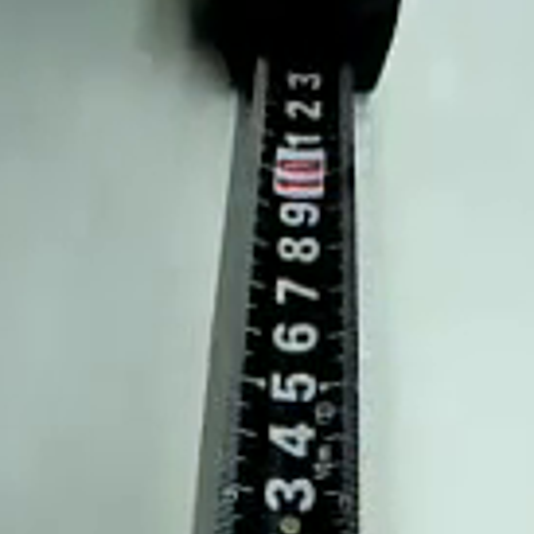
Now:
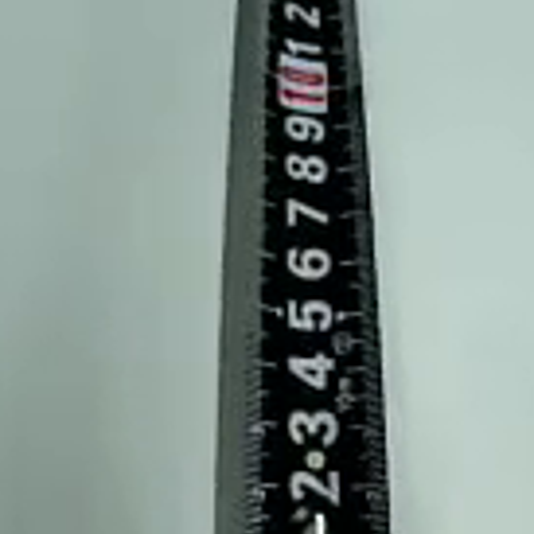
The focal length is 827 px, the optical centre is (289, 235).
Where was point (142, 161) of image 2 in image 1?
out of view
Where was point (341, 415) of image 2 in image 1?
moved
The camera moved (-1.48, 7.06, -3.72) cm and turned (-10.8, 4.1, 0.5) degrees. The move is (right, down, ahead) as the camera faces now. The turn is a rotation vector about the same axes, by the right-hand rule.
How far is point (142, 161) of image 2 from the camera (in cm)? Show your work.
Same point in image 1: out of view, so can't triangulate
Depth ≈ 16.7 cm
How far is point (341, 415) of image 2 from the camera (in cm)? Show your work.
Same point in image 1: it moved, so can't triangulate
Depth ≈ 13.5 cm
